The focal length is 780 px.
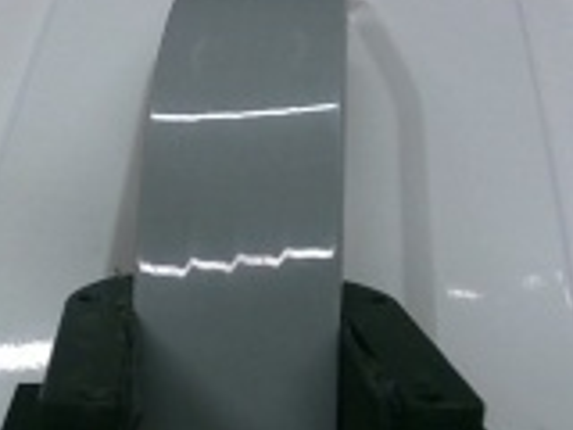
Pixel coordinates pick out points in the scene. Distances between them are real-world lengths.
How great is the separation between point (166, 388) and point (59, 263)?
0.06 metres

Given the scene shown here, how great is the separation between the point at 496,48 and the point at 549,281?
58 millimetres

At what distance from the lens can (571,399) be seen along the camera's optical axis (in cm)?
14.9

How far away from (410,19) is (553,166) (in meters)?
0.05

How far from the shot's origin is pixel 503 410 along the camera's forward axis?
0.475ft

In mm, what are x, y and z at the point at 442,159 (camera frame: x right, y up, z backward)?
(32, 11, -172)

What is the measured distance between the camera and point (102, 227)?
0.14 meters

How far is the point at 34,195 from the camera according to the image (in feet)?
0.48

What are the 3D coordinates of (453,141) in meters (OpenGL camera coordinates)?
(0.034, 0.015, -0.175)

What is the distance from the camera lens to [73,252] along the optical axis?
0.14 m

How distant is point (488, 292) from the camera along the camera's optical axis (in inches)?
6.24

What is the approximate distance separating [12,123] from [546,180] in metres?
0.11

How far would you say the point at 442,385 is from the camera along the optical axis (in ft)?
0.25

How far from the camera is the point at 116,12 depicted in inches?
6.99

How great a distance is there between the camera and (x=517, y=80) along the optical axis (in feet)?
0.61

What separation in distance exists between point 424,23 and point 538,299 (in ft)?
0.23

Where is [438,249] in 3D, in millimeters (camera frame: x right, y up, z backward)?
(29, -7, -161)
